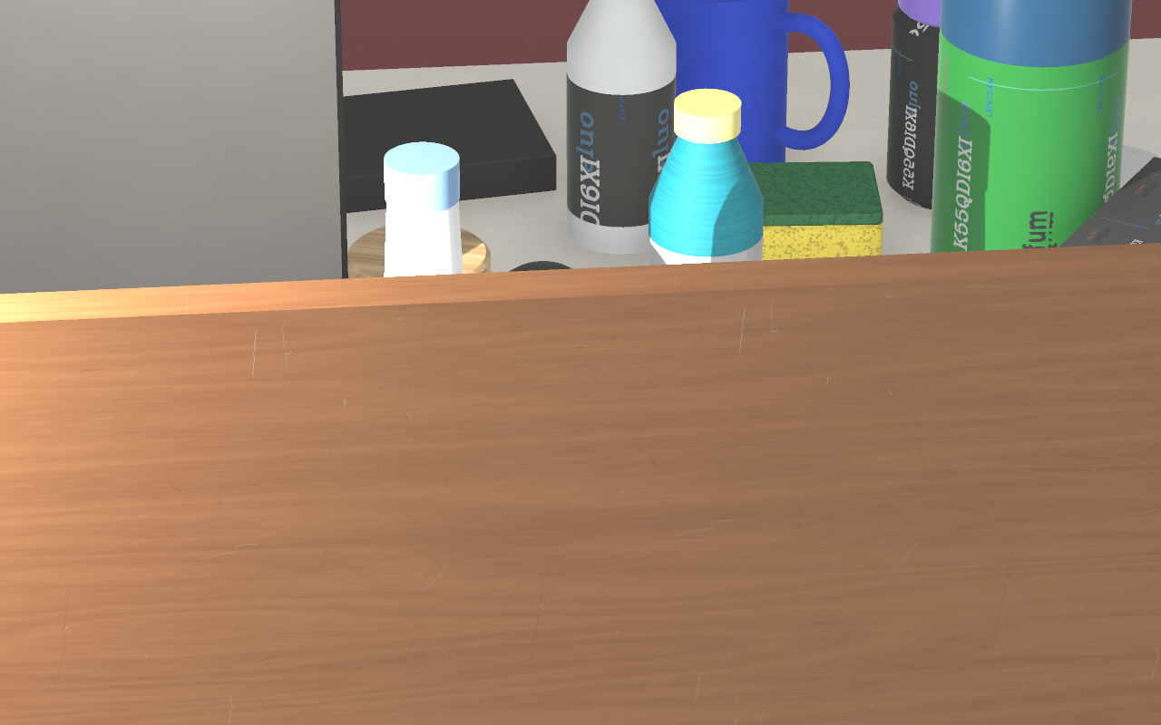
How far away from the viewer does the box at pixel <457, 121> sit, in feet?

7.4

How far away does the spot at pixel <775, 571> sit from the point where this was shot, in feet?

4.9

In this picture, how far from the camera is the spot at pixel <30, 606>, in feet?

4.8

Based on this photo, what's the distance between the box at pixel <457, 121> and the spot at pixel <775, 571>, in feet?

2.6

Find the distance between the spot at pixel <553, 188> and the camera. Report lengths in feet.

7.3

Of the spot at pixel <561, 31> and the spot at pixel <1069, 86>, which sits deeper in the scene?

spot at pixel <561, 31>

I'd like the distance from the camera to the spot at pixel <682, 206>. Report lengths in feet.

6.4

